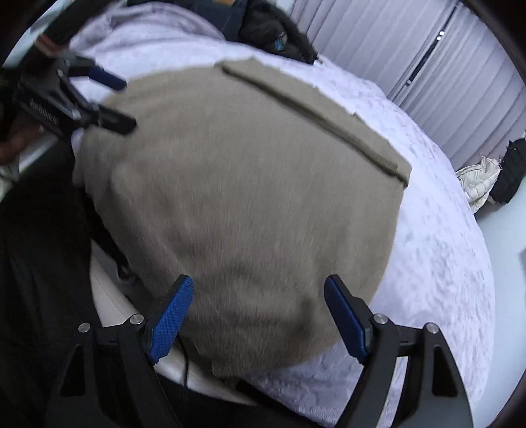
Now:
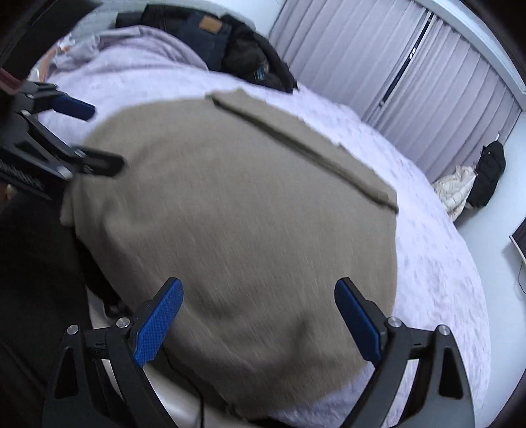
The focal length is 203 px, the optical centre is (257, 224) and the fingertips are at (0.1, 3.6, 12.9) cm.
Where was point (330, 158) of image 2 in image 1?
[340, 125]
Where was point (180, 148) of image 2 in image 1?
[186, 113]
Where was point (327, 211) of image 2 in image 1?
[330, 177]
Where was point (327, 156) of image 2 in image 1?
[337, 123]
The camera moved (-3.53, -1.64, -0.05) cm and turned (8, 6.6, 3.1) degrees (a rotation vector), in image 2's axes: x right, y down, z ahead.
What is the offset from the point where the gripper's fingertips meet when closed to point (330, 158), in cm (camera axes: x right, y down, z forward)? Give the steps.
Same point in image 1: (340, 125)
Lens distortion: too large to triangulate
Estimated depth ≈ 30.1 cm
Right of the camera ≈ 11.7 cm
Down from the camera ≈ -10.7 cm
Offset = (right, down, depth) − fingertips = (11.7, -10.7, 30.1) − (0.1, 3.6, 12.9) = (11.6, -14.3, 17.2) cm
If I closed now, would that point be between the fingertips? no
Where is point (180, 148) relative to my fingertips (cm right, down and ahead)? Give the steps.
Same point in image 1: (186, 113)
Lens distortion: too large to triangulate
Estimated depth ≈ 19.3 cm
Right of the camera ≈ -8.2 cm
Down from the camera ≈ -8.0 cm
Offset = (right, down, depth) − fingertips = (-8.2, -8.0, 19.3) − (0.1, 3.6, 12.9) = (-8.3, -11.6, 6.4) cm
If I closed now, would that point be between the fingertips? no
